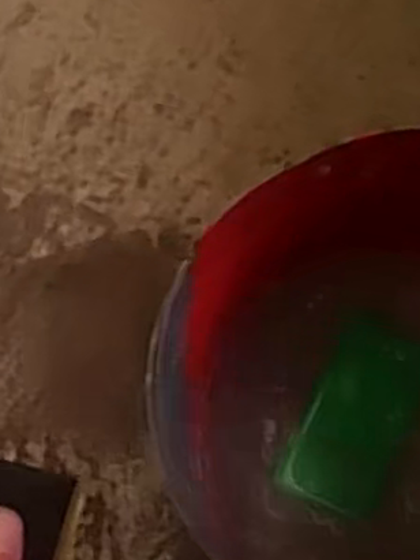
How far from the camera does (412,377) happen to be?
0.627 meters

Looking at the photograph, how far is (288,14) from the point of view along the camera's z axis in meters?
0.964

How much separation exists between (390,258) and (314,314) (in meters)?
0.066

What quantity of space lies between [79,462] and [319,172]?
1.297ft

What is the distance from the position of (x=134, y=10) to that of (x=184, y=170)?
0.180 m

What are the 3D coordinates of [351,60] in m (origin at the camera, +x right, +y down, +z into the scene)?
(0.139, -0.215, 0.949)

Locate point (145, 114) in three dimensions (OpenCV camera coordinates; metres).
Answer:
(-0.061, -0.157, 0.934)

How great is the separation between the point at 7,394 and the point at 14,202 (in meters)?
0.180

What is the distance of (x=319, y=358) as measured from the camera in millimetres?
668

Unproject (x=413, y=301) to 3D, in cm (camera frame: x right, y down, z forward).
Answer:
(13.6, 1.4, 63.0)

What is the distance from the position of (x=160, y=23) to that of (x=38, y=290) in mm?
293

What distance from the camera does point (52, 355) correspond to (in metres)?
0.866

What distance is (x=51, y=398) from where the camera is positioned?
33.55 inches

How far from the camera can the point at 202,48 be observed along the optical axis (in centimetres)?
95.3

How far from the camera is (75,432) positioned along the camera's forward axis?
0.839 metres

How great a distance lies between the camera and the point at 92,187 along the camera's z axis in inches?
35.92

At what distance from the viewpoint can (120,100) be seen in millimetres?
940
